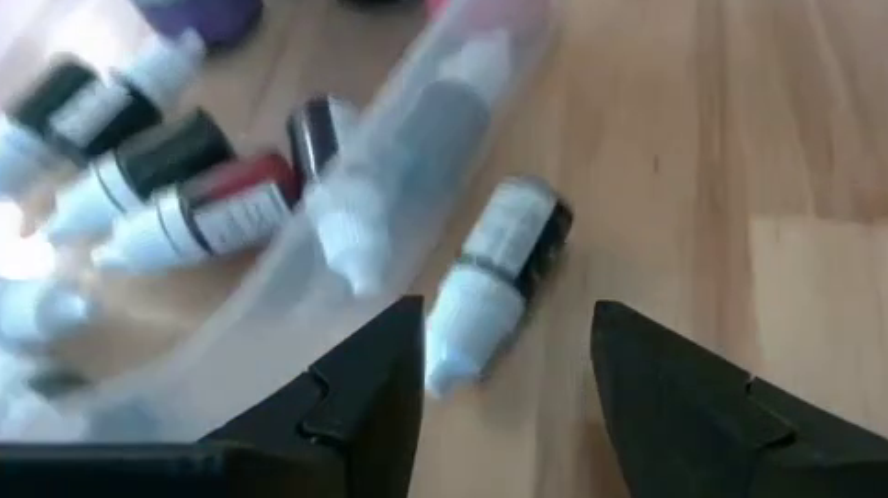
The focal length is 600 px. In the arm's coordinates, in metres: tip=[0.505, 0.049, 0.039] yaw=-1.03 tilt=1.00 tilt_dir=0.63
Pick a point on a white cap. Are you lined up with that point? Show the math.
White cap: at (471, 324)
Spot straight below the gripper: (530, 388)
Gap right in the image ≈ -0.011 m
Gap up in the image ≈ 0.008 m
Image right, in the arm's axes = (cos(yaw), sin(yaw)) = (cos(-1.03), sin(-1.03)) = (0.515, -0.857)
Image up, in the arm's axes = (-sin(yaw), cos(yaw)) = (0.857, 0.515)
Move = gap right × image right + gap up × image up = -0.011 × (0.515, -0.857) + 0.008 × (0.857, 0.515) = (0.001, 0.014) m
Target = tip + move = (0.505, 0.049) + (0.001, 0.014) = (0.506, 0.063) m
Distance to move = √(0.001² + 0.014²) = 0.014 m
Lined up (within 0.02 m)? 0.014 < 0.02, so yes
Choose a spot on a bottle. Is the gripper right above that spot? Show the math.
Bottle: at (517, 239)
Spot straight below the gripper: (530, 388)
Gap right in the image ≈ 0.000 m
Gap up in the image ≈ 0.027 m
Image right, in the arm's axes = (cos(yaw), sin(yaw)) = (cos(-1.03), sin(-1.03)) = (0.515, -0.857)
Image up, in the arm's axes = (-sin(yaw), cos(yaw)) = (0.857, 0.515)
Move = gap right × image right + gap up × image up = 0.000 × (0.515, -0.857) + 0.027 × (0.857, 0.515) = (0.023, 0.014) m
Target = tip + move = (0.505, 0.049) + (0.023, 0.014) = (0.528, 0.063) m
Distance to move = √(0.023² + 0.014²) = 0.027 m
Lined up (within 0.02 m)? 0.027 ≥ 0.02, so no
